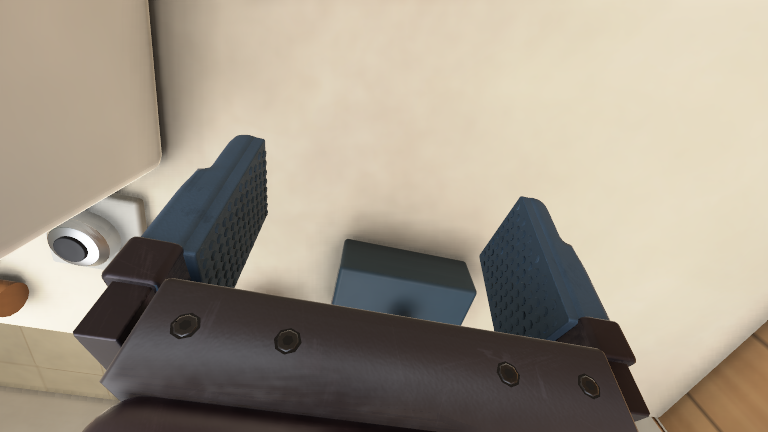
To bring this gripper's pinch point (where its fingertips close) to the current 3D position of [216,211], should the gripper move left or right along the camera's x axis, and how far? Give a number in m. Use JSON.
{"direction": "left", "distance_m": 0.045}

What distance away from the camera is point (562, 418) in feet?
0.20

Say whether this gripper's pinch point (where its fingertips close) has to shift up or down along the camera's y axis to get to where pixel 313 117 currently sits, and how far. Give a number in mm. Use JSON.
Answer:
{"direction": "up", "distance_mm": 78}

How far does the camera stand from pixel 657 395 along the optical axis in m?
0.46

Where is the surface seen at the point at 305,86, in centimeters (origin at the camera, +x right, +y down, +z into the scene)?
(-6.3, -10.3, 26.0)

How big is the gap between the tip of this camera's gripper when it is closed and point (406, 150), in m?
0.17

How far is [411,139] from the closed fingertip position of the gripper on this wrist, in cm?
16.4

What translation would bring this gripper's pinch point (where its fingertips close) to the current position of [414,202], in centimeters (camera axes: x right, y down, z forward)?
(2.8, -0.9, 18.0)

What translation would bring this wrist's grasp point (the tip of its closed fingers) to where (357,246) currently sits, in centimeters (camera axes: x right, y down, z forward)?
(-2.7, 3.4, 18.8)

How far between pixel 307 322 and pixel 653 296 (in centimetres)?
45.2

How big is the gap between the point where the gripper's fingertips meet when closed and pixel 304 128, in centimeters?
17.5

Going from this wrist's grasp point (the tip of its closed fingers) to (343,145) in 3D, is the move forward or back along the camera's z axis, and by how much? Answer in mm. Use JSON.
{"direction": "forward", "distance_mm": 152}

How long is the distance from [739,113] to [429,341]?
0.37 m

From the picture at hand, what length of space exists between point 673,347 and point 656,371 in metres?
0.05

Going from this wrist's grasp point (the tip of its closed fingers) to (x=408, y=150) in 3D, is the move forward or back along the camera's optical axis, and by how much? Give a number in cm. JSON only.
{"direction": "forward", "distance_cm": 15.5}

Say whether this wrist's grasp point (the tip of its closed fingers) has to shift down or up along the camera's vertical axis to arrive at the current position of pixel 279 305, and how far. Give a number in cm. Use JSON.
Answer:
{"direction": "down", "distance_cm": 2.2}

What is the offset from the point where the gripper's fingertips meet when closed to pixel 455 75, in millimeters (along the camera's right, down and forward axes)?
(55, -106, 126)

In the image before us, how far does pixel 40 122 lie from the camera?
0.17 metres

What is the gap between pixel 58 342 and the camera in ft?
5.53

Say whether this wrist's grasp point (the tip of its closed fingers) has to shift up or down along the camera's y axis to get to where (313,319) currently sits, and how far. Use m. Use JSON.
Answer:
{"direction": "down", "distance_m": 0.024}
